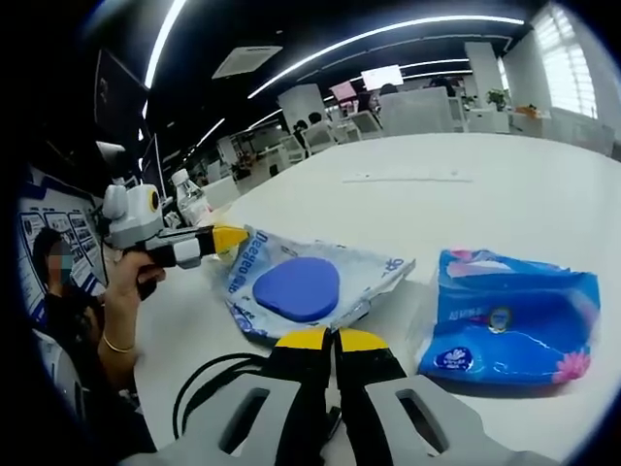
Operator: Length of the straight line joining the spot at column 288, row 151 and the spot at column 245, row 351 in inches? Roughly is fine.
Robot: 136 inches or so.
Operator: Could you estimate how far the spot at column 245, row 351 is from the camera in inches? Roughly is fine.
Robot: Its depth is about 8 inches.
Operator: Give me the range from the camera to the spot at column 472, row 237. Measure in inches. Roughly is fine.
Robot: 9 inches.
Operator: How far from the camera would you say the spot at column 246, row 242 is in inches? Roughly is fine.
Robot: The depth is 10 inches.
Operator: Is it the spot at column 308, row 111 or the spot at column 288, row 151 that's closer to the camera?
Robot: It's the spot at column 288, row 151.
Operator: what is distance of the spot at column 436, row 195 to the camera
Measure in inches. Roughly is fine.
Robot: Depth: 14 inches.
